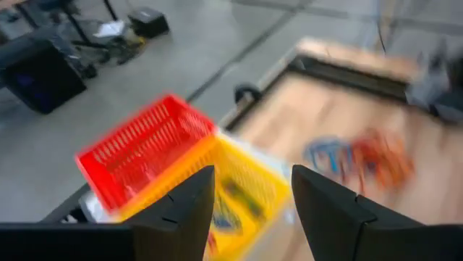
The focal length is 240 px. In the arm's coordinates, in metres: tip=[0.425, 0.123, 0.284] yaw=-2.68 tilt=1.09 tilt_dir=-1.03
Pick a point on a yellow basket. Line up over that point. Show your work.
Yellow basket: at (239, 196)
Where the gripper would land: below the picture
Offset right in the picture ≈ -0.031 m
Offset up in the picture ≈ 0.069 m
Picture right, in the arm's axes = (cos(yaw), sin(yaw)) = (cos(-2.68), sin(-2.68)) = (-0.895, -0.445)
Picture up, in the arm's axes = (-sin(yaw), cos(yaw)) = (0.445, -0.895)
Move = offset right * picture right + offset up * picture up = -0.031 * (-0.895, -0.445) + 0.069 * (0.445, -0.895) = (0.058, -0.048) m
Goal = tip + move = (0.425, 0.123) + (0.058, -0.048) = (0.483, 0.075) m
Distance to move = sqrt(0.058^2 + (-0.048)^2) = 0.075 m
Lined up to begin with (within 0.02 m)? 0.075 >= 0.02, so no
